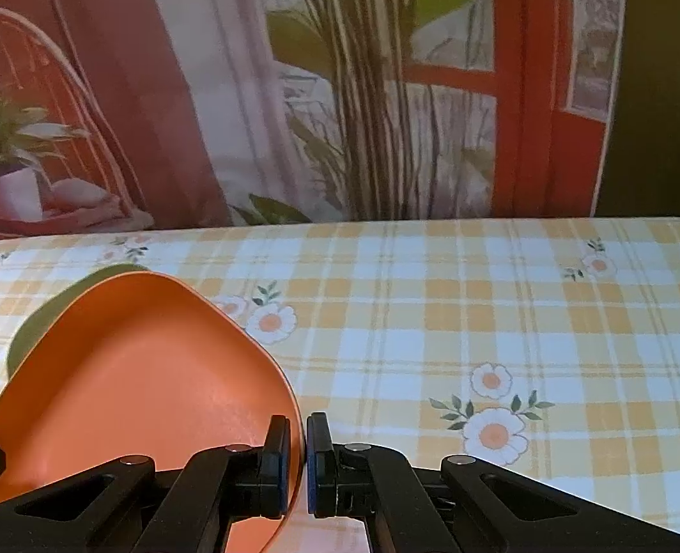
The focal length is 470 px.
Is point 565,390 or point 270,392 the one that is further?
point 565,390

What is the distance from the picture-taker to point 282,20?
1.194ft

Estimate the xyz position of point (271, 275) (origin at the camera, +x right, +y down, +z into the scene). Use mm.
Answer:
(-56, -1, 388)

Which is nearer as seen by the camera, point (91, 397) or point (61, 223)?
point (91, 397)

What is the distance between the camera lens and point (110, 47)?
1.292 feet

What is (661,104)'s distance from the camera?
356 millimetres

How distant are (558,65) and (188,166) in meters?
0.39

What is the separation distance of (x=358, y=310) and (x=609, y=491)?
0.21m

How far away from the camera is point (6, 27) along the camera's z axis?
0.37 metres

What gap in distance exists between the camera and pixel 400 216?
0.50 meters

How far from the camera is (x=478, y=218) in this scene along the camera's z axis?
0.46 meters

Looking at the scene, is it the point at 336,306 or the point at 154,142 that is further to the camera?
the point at 154,142

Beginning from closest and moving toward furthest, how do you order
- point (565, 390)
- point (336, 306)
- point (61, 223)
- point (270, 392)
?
point (270, 392) < point (565, 390) < point (336, 306) < point (61, 223)

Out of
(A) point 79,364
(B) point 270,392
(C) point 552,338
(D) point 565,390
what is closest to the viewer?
(B) point 270,392

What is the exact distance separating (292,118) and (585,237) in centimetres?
28.7

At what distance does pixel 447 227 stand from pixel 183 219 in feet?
1.06

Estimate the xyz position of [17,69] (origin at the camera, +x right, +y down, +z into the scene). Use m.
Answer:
(-0.354, -0.245, 0.412)

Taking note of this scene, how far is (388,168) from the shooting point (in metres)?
0.46

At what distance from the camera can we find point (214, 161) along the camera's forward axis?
0.49 metres

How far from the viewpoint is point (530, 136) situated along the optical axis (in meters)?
0.39

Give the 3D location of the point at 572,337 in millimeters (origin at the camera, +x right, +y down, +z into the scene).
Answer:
(163, 39, 303)

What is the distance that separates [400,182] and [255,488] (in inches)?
16.04

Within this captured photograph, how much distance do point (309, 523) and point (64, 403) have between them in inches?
5.76
